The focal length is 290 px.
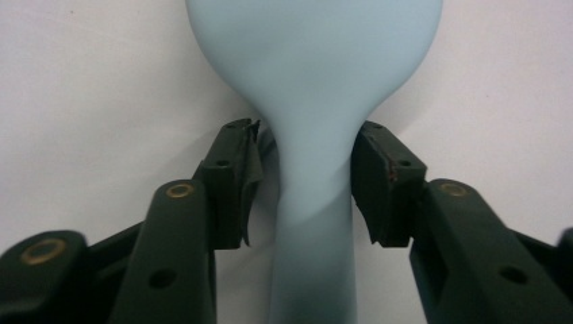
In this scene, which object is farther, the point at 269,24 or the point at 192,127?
the point at 192,127

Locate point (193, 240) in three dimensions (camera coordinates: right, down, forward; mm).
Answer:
(-17, 15, 55)

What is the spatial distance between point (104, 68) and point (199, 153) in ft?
0.16

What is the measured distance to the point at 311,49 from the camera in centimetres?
7.4

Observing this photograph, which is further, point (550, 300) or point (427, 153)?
point (427, 153)

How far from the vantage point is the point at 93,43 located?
0.11m

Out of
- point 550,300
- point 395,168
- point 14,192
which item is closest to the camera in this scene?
point 550,300

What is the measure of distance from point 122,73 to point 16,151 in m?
0.05

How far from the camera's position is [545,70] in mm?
115

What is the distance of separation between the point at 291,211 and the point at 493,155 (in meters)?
0.09

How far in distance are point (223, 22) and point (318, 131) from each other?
0.04 metres

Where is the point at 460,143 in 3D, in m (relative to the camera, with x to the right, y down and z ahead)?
(0.067, -0.007, 0.112)

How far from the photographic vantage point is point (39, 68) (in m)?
0.11

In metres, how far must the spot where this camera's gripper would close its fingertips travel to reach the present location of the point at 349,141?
0.03

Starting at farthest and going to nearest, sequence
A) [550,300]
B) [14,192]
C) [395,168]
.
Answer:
[14,192] → [395,168] → [550,300]

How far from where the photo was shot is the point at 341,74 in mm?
77

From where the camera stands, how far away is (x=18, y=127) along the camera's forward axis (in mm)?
107

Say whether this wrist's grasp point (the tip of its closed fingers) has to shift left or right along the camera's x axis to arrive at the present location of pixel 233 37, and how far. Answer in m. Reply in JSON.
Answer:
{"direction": "left", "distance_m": 0.018}

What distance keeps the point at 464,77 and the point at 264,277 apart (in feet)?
0.36

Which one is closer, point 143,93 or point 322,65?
point 322,65

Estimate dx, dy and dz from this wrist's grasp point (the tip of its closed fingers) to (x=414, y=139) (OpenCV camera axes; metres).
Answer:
(0.044, -0.004, 0.004)

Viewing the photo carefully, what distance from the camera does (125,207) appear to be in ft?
0.35

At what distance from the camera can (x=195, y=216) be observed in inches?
2.40

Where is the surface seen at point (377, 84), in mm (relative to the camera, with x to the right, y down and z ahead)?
(24, -21, 78)

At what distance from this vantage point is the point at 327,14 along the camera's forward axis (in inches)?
2.87

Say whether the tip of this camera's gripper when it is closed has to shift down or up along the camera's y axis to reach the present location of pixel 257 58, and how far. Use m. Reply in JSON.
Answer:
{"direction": "up", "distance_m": 0.022}

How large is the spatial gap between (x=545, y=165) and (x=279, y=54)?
0.11 m
